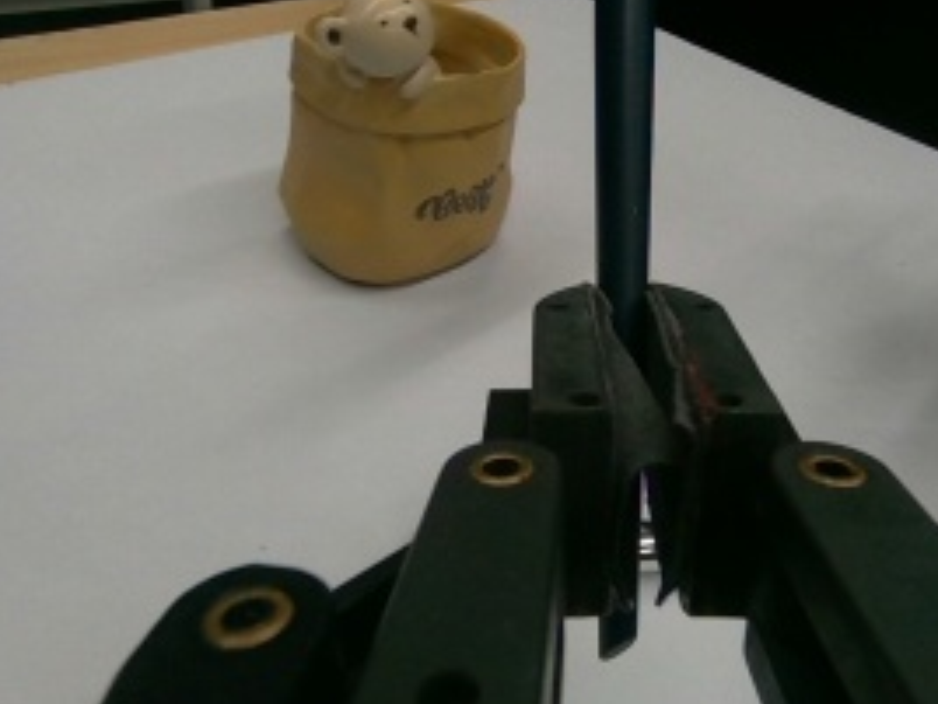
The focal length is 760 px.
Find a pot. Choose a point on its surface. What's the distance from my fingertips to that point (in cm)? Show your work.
Where the fingertips would meet: at (611, 366), depth: about 11.4 cm
Pot: at (404, 141), depth: about 23.9 cm
Forward = object depth - fingertip depth = 23.9 - 11.4 = 12.5 cm
Right of the fingertips: about -5.4 cm
Down from the fingertips: about -6.2 cm
Distance = sqrt(forward^2 + right^2 + down^2) = sqrt(12.5^2 + (-5.4)^2 + (-6.2)^2) = 15.0 cm
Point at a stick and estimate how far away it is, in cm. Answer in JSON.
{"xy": [628, 106], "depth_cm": 8.5}
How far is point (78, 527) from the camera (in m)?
0.18
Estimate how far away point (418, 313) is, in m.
0.27
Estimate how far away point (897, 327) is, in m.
0.31
